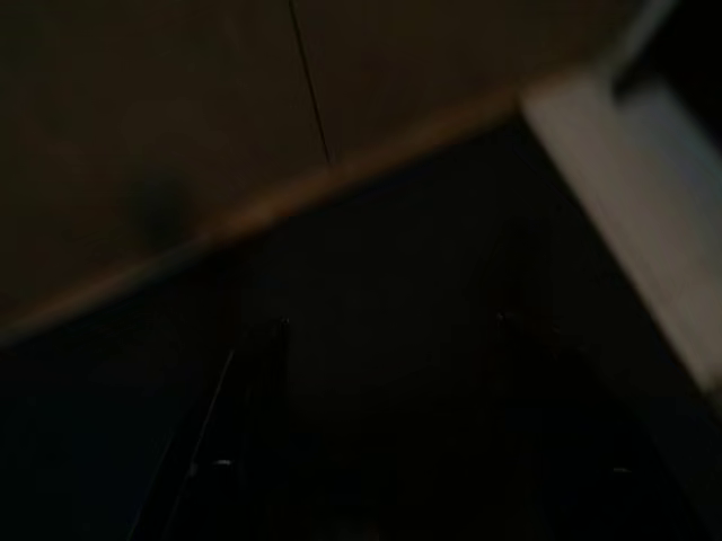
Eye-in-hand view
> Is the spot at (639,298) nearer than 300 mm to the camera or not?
no
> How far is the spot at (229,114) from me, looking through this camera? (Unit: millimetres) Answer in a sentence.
From the viewpoint of this photo, the spot at (229,114) is 527 mm away.
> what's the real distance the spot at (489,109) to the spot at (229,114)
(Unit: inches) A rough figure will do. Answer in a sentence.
The distance from the spot at (489,109) to the spot at (229,114) is 20 in.
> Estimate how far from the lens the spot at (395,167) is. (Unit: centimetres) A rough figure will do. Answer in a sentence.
Measured from the camera, the spot at (395,167) is 82 cm away.
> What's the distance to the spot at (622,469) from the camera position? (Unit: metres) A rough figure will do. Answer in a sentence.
In this image, the depth of the spot at (622,469) is roughly 0.07 m.
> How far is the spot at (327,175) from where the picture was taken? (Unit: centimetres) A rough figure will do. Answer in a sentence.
The range from the camera to the spot at (327,175) is 79 cm.
